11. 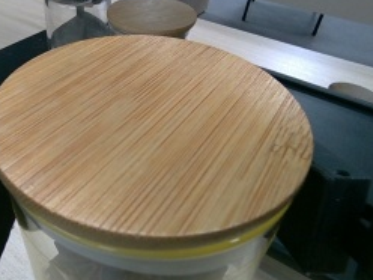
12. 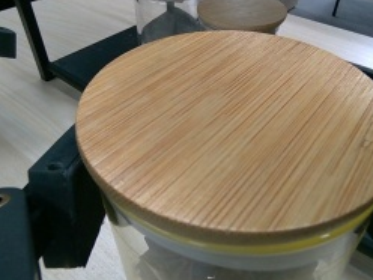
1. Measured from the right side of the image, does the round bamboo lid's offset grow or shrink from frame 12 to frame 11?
grow
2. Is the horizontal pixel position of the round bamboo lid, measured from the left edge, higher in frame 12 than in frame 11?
yes
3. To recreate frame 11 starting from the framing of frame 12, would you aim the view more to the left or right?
right
